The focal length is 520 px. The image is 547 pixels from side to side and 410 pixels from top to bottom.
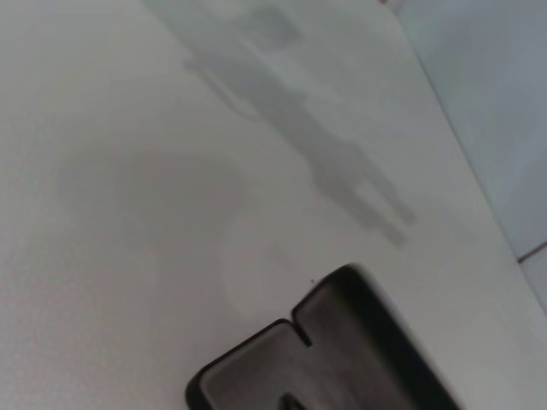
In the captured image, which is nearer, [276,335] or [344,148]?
[276,335]

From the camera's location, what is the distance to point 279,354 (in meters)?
0.24

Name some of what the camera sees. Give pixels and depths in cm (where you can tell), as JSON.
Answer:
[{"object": "table", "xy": [128, 213], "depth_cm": 24.3}, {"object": "case", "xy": [341, 349]}]

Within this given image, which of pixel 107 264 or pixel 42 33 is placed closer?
pixel 107 264

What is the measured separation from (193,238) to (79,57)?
11.8cm

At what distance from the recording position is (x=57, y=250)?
0.697 feet

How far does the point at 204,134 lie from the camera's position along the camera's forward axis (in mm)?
306

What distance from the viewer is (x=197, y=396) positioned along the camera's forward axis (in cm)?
21.1

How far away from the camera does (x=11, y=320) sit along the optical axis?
0.615 feet

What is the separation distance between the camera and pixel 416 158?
457 mm

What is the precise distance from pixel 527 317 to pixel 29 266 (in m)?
0.37

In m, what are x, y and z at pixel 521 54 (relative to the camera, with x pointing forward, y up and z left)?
(0.466, 0.136, -0.216)

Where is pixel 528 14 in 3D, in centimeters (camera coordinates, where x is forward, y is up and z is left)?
(46.7, 17.2, -22.3)

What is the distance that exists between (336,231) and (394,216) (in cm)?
7.1

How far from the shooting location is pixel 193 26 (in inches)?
14.27

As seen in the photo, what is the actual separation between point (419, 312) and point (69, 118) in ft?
0.78

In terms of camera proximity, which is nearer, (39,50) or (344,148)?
(39,50)

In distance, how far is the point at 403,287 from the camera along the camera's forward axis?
1.112ft
